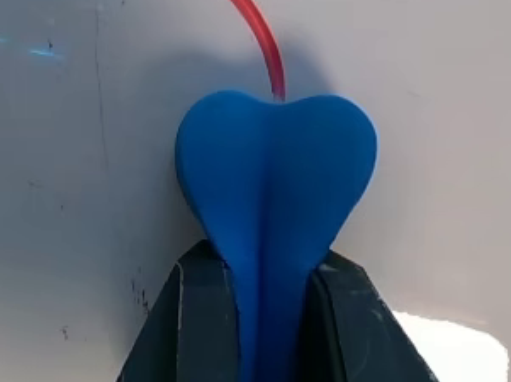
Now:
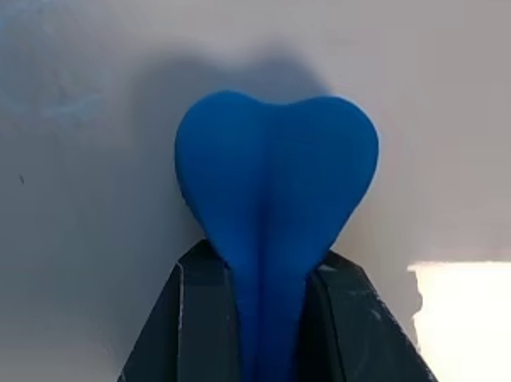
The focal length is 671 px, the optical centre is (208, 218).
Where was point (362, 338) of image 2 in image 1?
on the gripper
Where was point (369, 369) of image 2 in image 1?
on the gripper
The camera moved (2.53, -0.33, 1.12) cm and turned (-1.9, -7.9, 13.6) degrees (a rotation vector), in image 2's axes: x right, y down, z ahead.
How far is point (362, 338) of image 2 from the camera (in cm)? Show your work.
Match in image 1: it moves with the camera, so can't triangulate
Depth ≈ 9.2 cm
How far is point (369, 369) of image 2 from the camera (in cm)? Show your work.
Match in image 1: it moves with the camera, so can't triangulate
Depth ≈ 8.7 cm
